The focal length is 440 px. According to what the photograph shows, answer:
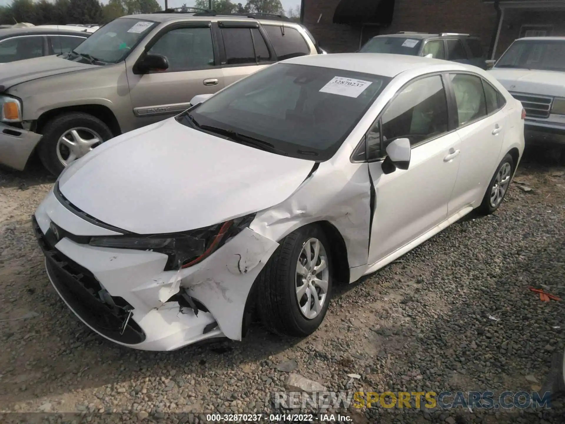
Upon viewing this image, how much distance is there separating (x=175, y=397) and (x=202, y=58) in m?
4.51

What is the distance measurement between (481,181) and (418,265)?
3.81ft

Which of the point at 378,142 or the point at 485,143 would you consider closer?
the point at 378,142

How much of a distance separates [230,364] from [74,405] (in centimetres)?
84

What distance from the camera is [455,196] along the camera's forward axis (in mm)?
3900

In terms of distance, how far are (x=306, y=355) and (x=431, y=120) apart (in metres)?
2.05

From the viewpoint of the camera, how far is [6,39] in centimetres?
712

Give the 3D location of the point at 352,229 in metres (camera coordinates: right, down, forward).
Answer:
(0.45, 0.11, 2.86)

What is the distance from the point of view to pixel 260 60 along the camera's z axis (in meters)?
6.21

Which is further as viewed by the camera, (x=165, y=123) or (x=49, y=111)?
(x=49, y=111)

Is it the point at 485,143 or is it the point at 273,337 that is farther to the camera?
the point at 485,143

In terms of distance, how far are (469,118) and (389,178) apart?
4.73 ft

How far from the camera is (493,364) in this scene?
2.76 metres

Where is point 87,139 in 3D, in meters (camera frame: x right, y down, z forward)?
(-2.24, -0.83, 5.10)

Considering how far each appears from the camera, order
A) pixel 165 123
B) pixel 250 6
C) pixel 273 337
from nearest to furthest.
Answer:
1. pixel 273 337
2. pixel 165 123
3. pixel 250 6

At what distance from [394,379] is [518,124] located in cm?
338

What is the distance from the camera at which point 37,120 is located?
4707mm

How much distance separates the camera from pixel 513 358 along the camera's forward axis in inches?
111

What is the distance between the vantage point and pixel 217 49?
582cm

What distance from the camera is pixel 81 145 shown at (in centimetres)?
498

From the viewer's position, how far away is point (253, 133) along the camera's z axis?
307 cm

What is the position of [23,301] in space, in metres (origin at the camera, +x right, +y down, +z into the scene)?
(-1.75, 0.61, 3.00)

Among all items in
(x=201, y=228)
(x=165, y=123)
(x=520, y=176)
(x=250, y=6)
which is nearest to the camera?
(x=201, y=228)
